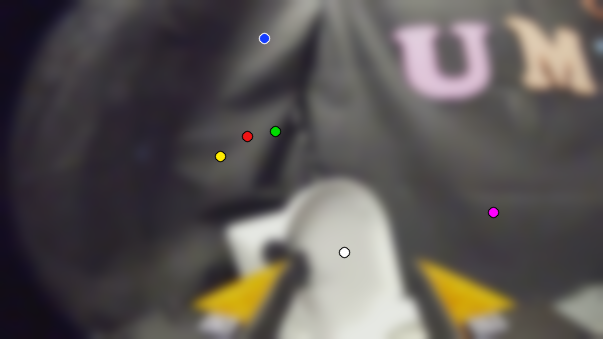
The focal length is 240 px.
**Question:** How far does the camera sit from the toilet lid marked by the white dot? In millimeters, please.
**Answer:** Along the camera's viewing axis, the toilet lid marked by the white dot is 479 mm out.

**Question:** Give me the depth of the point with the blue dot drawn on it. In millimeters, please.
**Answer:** The z-distance from the camera to the point with the blue dot drawn on it is 628 mm.

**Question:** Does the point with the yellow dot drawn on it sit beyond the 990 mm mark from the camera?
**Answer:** no

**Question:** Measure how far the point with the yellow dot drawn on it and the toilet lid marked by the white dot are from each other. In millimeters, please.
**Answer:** As the crow flies, the point with the yellow dot drawn on it to the toilet lid marked by the white dot is 387 mm.

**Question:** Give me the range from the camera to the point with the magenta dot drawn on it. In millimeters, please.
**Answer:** The distance between the lens and the point with the magenta dot drawn on it is 512 mm.

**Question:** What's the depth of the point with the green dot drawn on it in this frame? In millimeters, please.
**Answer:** The depth at the point with the green dot drawn on it is 675 mm.

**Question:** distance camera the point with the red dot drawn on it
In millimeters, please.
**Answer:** Along the camera's viewing axis, the point with the red dot drawn on it is 611 mm out.

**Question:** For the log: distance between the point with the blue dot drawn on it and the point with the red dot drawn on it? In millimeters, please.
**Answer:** In the real scene, the point with the blue dot drawn on it and the point with the red dot drawn on it are separated by 365 mm, point to point.

